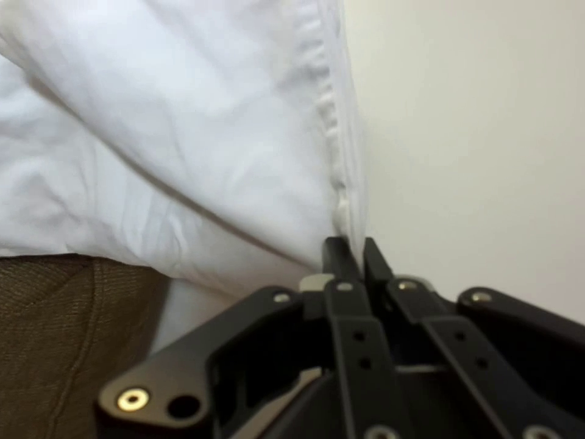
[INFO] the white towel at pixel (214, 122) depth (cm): 19.1
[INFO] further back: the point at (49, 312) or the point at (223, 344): point at (49, 312)
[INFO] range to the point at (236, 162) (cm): 19.2
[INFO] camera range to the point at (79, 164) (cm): 27.3
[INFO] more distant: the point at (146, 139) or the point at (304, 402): point at (146, 139)
